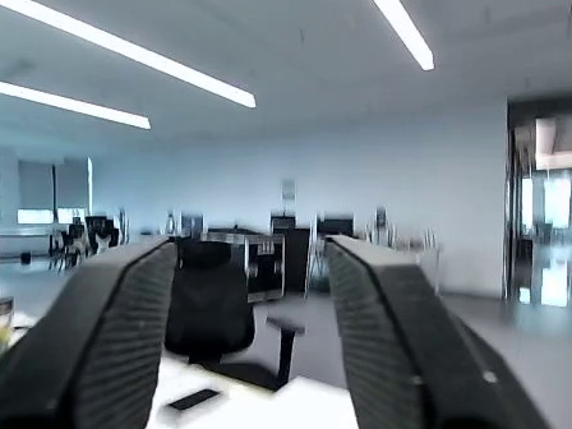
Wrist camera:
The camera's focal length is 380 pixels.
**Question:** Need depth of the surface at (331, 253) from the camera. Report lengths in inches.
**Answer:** ~3.7 in

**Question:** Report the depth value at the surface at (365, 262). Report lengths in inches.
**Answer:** ~3.0 in

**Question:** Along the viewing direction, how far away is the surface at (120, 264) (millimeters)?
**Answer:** ~72 mm

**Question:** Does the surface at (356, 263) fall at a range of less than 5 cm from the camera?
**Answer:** no

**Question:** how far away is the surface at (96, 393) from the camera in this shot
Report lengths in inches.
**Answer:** ~2.3 in

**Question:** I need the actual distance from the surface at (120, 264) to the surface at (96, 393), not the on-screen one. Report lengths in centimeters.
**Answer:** ~2.3 cm

